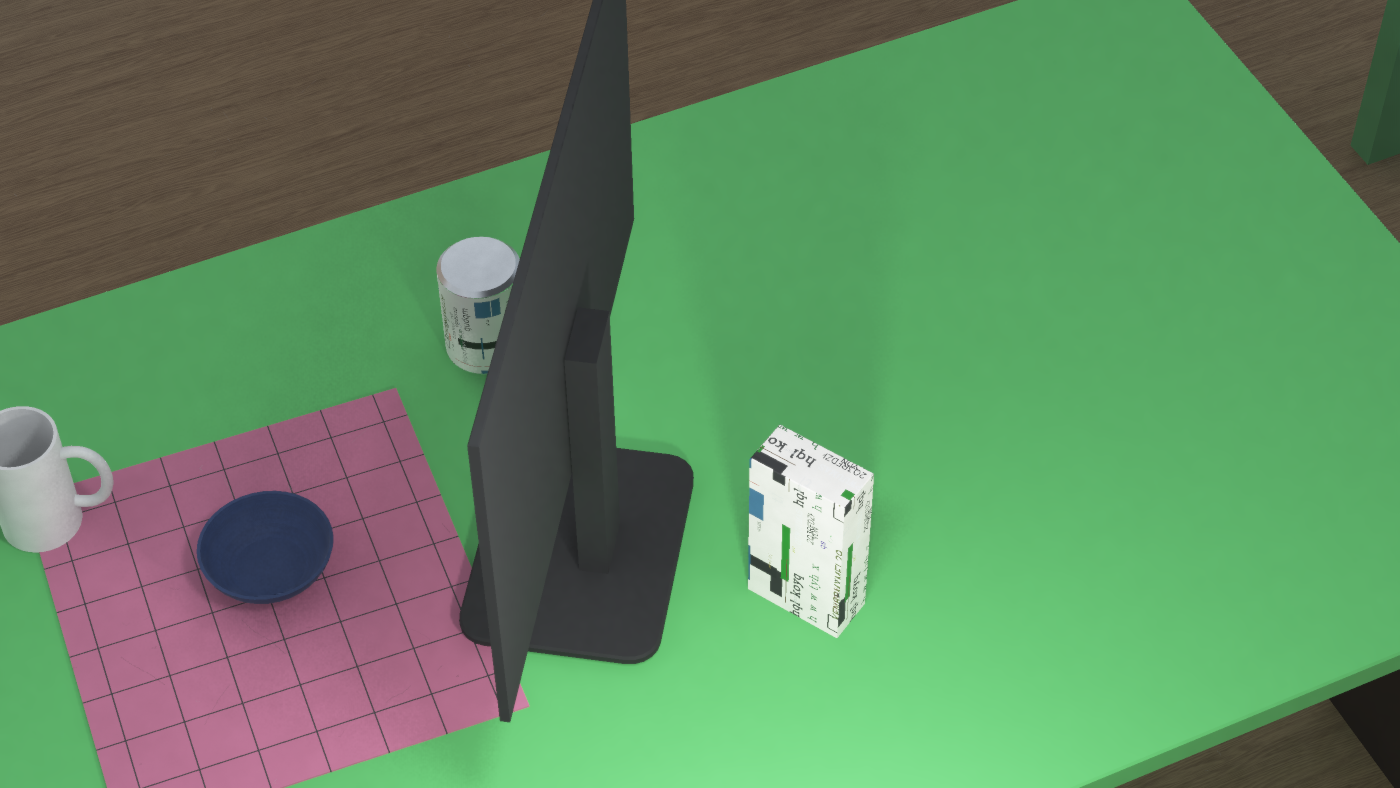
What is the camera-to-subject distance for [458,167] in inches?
147.59

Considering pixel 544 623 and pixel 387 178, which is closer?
pixel 544 623

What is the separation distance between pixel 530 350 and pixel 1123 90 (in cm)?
95.7

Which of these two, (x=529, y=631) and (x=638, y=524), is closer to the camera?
(x=529, y=631)

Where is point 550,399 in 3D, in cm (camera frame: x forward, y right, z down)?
(196.0, -11.2, 0.4)

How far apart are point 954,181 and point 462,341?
1.700 ft

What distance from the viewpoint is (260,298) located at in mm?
2419

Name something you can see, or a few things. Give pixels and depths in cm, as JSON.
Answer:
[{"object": "bowl", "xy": [265, 546], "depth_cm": 222.5}, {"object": "can", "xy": [474, 298], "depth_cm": 227.4}]

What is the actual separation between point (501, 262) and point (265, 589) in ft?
1.16

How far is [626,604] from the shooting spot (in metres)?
2.18

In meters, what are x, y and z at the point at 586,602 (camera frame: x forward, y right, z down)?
(2.178, -0.095, 0.174)

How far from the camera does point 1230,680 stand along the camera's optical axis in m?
2.14

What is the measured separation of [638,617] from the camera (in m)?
2.17

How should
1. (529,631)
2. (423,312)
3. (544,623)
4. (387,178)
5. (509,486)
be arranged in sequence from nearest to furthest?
(509,486) < (529,631) < (544,623) < (423,312) < (387,178)

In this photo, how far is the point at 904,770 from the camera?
2084 mm

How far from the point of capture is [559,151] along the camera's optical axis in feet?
6.16

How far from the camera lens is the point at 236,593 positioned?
2.18 m

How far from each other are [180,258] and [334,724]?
1.65 meters
